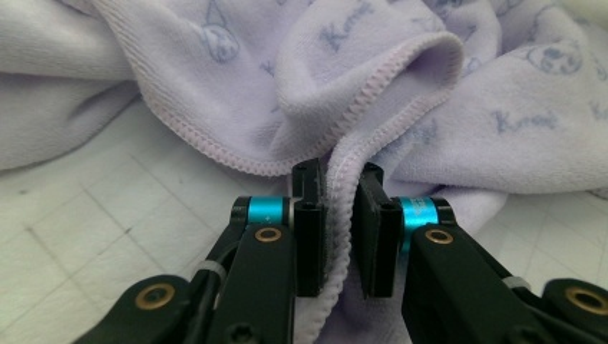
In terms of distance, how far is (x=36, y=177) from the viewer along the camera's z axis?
0.113 m

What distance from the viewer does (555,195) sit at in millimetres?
140

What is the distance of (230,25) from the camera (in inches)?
4.90

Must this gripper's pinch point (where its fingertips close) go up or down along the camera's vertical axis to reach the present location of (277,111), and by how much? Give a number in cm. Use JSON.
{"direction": "up", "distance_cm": 3.1}

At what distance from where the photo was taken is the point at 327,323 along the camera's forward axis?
85 mm

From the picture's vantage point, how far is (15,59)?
0.318ft

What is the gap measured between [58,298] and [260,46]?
0.382 ft

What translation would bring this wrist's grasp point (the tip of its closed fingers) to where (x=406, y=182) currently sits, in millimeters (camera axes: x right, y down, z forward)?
(28, -4, 1)

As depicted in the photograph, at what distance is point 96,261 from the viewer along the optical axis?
0.100 metres

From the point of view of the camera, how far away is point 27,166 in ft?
0.375

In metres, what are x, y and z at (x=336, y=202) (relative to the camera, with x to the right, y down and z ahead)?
(0.009, 0.009, 0.089)

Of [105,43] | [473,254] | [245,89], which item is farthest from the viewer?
[245,89]

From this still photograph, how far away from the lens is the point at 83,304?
9.3cm

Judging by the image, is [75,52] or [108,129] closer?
[75,52]

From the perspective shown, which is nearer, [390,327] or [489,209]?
[390,327]

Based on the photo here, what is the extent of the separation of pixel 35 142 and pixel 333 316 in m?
0.123

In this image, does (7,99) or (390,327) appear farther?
(7,99)

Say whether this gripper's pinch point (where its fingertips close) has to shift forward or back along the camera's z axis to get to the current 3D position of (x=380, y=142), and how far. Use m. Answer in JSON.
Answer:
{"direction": "back", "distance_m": 0.018}

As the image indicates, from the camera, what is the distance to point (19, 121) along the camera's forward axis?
0.365 feet

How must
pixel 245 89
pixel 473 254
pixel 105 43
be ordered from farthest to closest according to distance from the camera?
pixel 245 89
pixel 105 43
pixel 473 254

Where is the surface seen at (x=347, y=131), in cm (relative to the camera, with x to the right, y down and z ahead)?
(1.3, -1.2, 9.3)

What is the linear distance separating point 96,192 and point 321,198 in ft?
0.280

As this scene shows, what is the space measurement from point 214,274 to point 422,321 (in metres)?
0.047

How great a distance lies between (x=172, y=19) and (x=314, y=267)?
0.088 meters

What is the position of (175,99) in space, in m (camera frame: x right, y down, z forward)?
(-0.041, -0.023, 0.099)

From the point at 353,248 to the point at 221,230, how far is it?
48mm

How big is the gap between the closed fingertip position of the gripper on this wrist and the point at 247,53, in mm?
68
